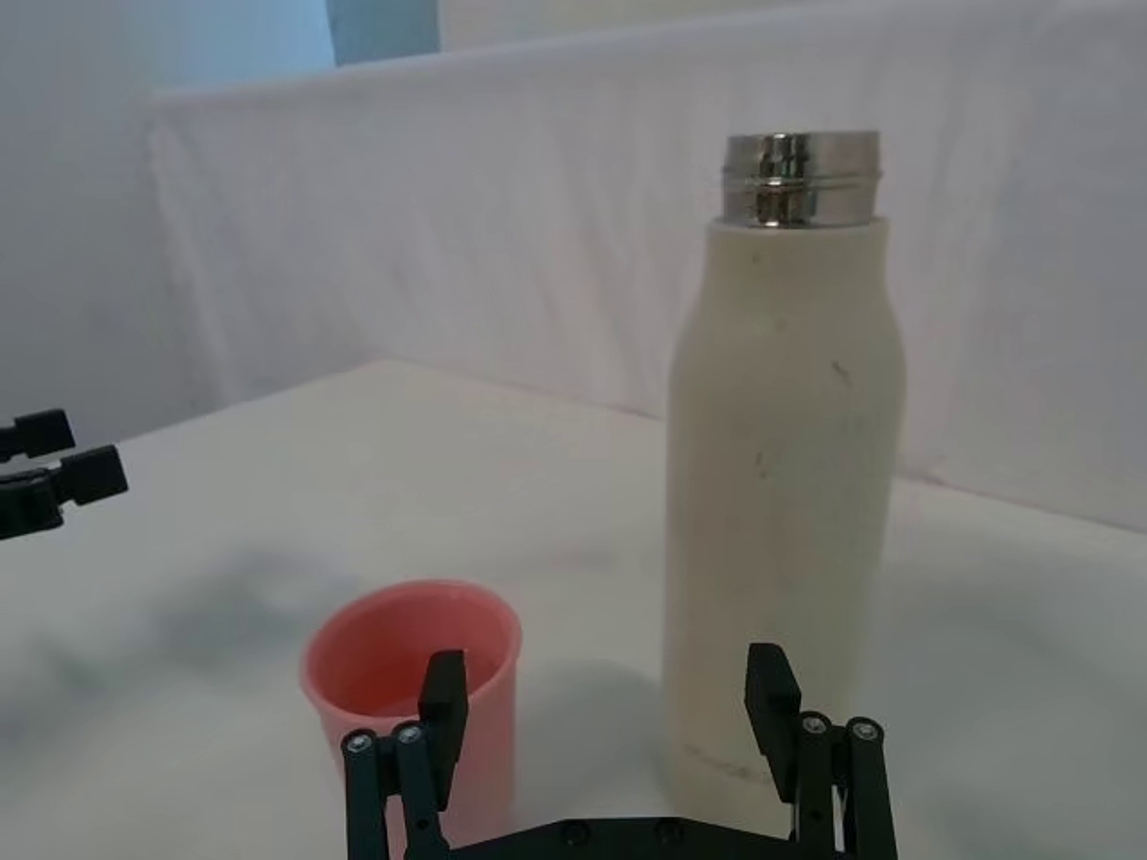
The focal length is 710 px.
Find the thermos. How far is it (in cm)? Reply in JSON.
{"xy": [784, 468], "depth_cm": 17.2}
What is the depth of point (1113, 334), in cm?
38.9
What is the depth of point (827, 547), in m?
0.176
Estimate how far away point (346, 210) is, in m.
0.741
